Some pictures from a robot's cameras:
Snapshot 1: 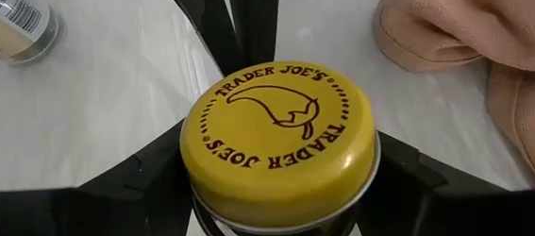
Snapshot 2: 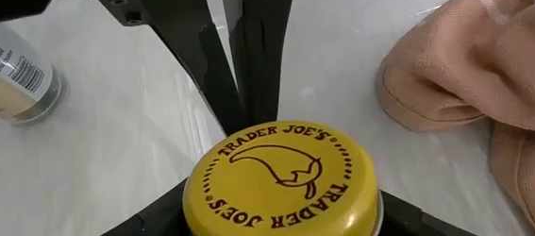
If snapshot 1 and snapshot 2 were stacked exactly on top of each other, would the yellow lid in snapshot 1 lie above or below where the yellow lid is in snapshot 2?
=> above
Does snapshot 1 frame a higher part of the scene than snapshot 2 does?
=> no
